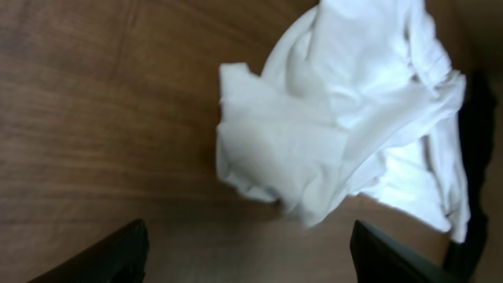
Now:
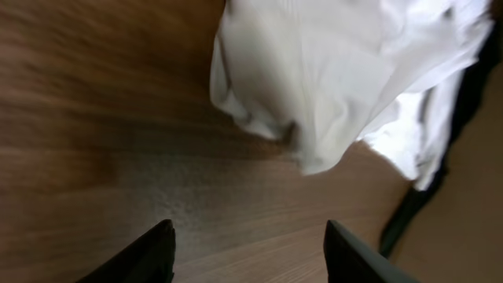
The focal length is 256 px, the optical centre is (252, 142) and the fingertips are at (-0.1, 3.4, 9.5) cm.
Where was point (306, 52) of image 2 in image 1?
[275, 137]
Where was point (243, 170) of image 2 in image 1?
[252, 231]
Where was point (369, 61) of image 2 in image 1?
[325, 134]
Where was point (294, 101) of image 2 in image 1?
[273, 169]
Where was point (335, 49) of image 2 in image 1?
[296, 131]
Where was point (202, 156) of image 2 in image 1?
[216, 222]
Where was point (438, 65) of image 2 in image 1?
[413, 120]
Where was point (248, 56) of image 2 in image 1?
[236, 145]
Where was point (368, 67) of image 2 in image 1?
[328, 137]
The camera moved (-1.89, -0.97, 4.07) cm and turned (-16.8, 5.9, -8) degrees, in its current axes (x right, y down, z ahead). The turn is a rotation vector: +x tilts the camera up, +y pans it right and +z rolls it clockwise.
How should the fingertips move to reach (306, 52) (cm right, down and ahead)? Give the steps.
Same point in image 1: (275, 137)
Lens distortion: small
Corrected for the turn = (275, 137) rotated by (16.8, -5.9, 8) degrees = (255, 61)
Shift in x = 255 - 306 = -51 px
Pixels from centre = 255 - 252 = 3 px
Depth = (focal length × move right - pixels from centre × move ahead) / shift = (256 × (-1.89) - 3 × 4.07) / (-51) = (-483.84 - 12.21) / (-51) = -496.05 / (-51) = 9.7 cm
Right of the camera = (x - centre x) × depth / focal length = (306 - 252) × 9.7 / 256 = 2.0 cm
Down from the camera = (y - centre y) × depth / focal length = (52 - 142) × 9.7 / 256 = -3.4 cm
From the fingertips = (right, down, depth) - fingertips = (2.0, -3.4, 9.7) - (-0.1, 3.4, 9.5) = (2.1, -6.8, 0.2) cm
Between the fingers? no
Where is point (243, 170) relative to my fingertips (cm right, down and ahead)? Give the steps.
Same point in image 1: (252, 231)
Lens distortion: small
Corrected for the turn = (252, 231) rotated by (16.8, -5.9, 8) degrees = (219, 150)
Shift in x = 219 - 243 = -24 px
Pixels from centre = 219 - 252 = -33 px
Depth = (focal length × move right - pixels from centre × move ahead) / shift = (256 × (-1.89) - (-33) × 4.07) / (-24) = (-483.84 - (-134.31)) / (-24) = -349.53 / (-24) = 14.6 cm
Right of the camera = (x - centre x) × depth / focal length = (243 - 252) × 14.6 / 256 = -0.5 cm
Down from the camera = (y - centre y) × depth / focal length = (170 - 142) × 14.6 / 256 = 1.6 cm
From the fingertips = (right, down, depth) - fingertips = (-0.5, 1.6, 14.6) - (-0.1, 3.4, 9.5) = (-0.4, -1.8, 5.1) cm
Between the fingers? no
